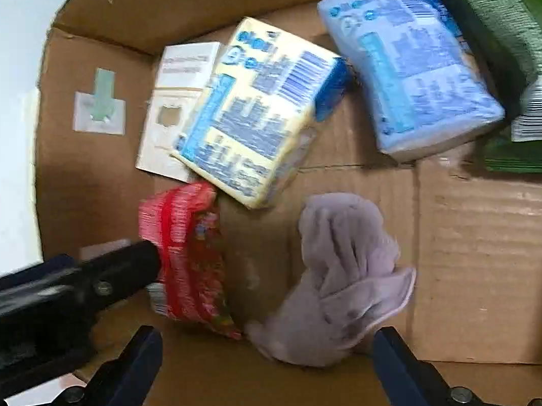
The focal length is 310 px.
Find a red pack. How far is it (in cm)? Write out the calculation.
Location: (193, 258)
Opposite edges: (173, 188), (196, 322)
Span in pixels = sqrt((196 - 173)^2 + (322 - 188)^2) = 136 px
Actual span: about 9.4 cm
Distance = focal length * actual span / span in pixels = 310 * 9.4 / 136 = 21.4 cm
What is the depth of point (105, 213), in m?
0.210
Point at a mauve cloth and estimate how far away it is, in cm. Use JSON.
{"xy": [339, 278], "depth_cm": 15.3}
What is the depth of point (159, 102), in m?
0.212
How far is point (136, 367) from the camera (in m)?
0.089
